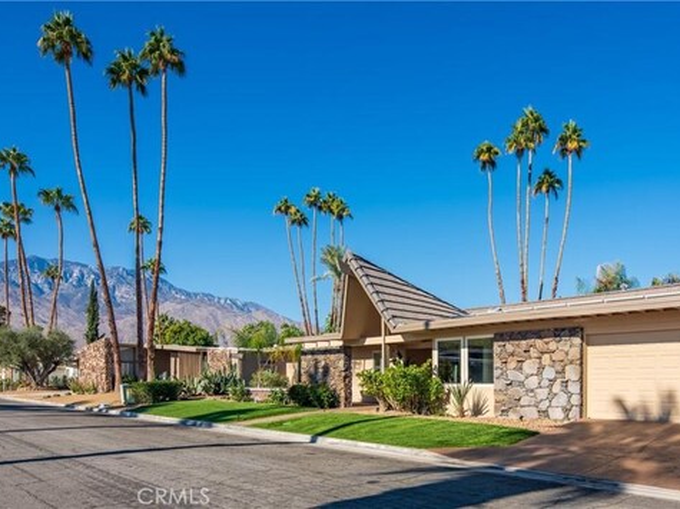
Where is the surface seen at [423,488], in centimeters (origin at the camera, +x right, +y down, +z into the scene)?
(135, 379, 1144)

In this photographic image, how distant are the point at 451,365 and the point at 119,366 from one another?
24.3 metres

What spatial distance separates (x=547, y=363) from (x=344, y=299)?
9.15 meters

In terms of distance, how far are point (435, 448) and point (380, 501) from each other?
5959 mm

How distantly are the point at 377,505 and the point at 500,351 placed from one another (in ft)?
38.4

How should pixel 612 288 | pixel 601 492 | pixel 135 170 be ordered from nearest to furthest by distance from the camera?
pixel 601 492
pixel 135 170
pixel 612 288

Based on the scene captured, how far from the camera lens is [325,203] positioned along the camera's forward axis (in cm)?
7081

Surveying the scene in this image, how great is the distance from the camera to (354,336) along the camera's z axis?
27.2 meters

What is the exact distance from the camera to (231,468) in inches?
539

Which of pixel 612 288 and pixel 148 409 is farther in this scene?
pixel 612 288

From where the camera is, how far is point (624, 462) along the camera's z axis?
13242 millimetres

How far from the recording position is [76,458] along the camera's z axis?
15444mm

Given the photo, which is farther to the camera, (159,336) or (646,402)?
(159,336)

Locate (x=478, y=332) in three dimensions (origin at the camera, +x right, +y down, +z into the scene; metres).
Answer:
(4.36, 2.45, 22.12)

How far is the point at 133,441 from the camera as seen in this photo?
19.2 m

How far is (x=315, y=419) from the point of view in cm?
2283

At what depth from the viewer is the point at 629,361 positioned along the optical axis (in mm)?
17788

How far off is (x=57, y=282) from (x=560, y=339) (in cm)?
7013

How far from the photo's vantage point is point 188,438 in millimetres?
20094

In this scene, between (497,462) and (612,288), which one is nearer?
(497,462)

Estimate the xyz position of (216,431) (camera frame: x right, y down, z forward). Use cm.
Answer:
(-389, 562, 2283)

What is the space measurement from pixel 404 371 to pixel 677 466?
11.0 m

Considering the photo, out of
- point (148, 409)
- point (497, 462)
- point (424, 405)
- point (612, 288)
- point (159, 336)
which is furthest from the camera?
point (159, 336)
